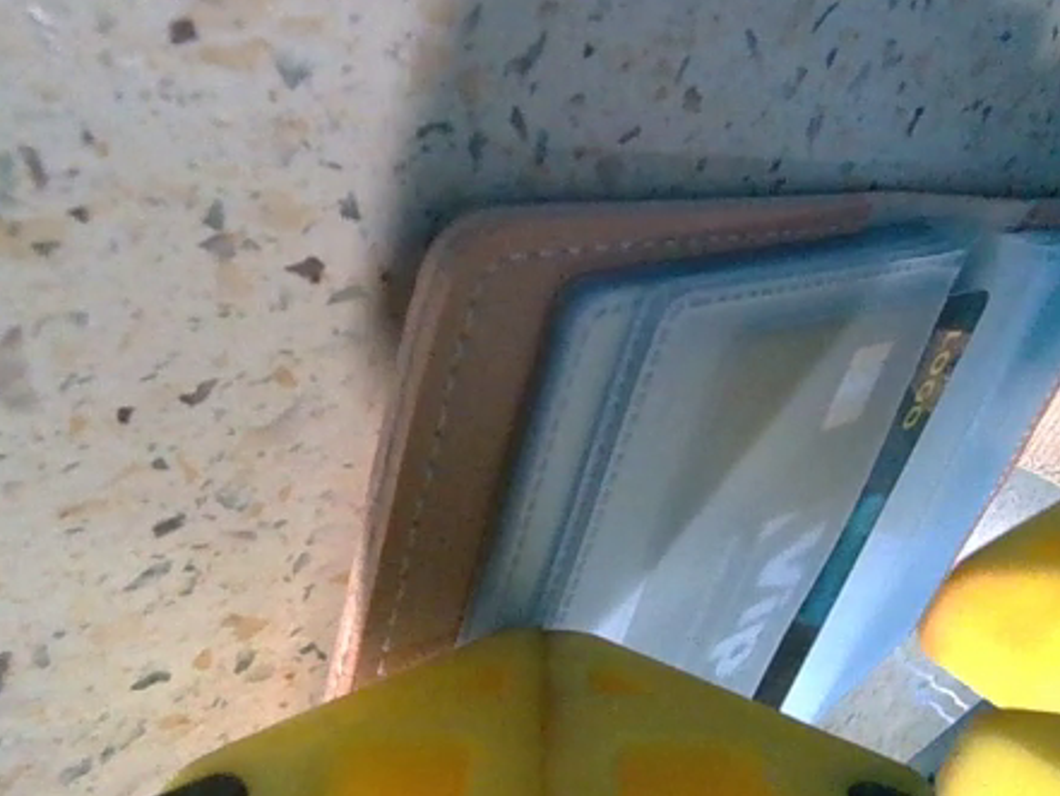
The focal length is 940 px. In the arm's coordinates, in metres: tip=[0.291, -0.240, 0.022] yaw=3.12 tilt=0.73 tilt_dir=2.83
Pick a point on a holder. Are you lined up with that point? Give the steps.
Holder: pixel (448, 412)
Spot straight below the gripper: (474, 608)
Error right in the picture: about -0.005 m
Error up in the picture: about 0.036 m
Picture right, in the arm's axes = (cos(yaw), sin(yaw)) = (cos(3.12), sin(3.12)) = (-1.000, 0.022)
Picture up, in the arm's axes = (-sin(yaw), cos(yaw)) = (-0.022, -1.000)
Move = error right * picture right + error up * picture up = -0.005 * (-1.000, 0.022) + 0.036 * (-0.022, -1.000) = (0.004, -0.036) m
New position = tip + move = (0.291, -0.240) + (0.004, -0.036) = (0.295, -0.276) m
Length of the move = sqrt(0.004^2 + (-0.036)^2) = 0.036 m
Lined up (within 0.02 m)? 0.036 >= 0.02, so no
